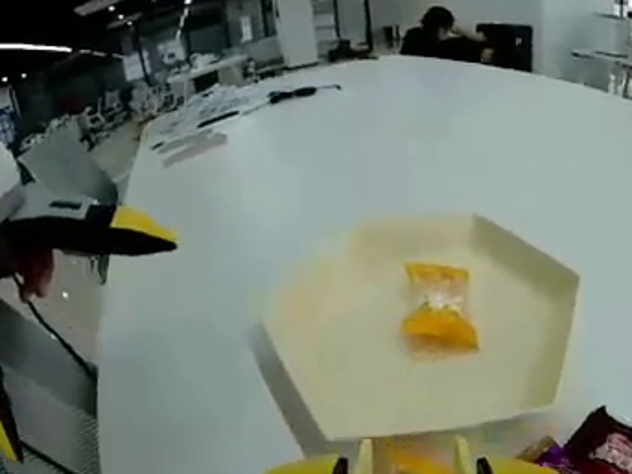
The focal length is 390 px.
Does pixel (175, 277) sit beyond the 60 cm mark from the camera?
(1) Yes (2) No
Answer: (2)
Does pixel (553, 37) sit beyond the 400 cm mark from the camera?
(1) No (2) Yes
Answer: (1)
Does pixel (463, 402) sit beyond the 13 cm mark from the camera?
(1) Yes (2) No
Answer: (1)
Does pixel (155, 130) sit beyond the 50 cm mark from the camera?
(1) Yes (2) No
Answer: (1)
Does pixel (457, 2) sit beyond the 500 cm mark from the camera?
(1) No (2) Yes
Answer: (1)
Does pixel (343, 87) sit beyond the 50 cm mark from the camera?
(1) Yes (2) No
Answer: (1)
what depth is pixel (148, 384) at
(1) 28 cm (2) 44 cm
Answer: (1)
